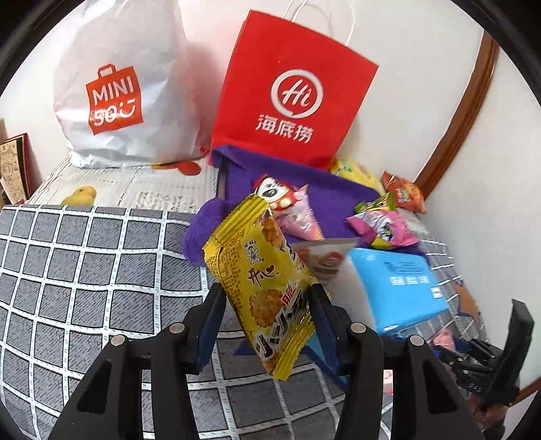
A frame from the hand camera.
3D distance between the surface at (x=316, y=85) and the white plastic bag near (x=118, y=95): 11.4 in
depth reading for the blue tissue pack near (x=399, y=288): 6.4 in
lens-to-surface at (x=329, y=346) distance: 2.9 in
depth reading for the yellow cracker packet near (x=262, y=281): 3.6 in
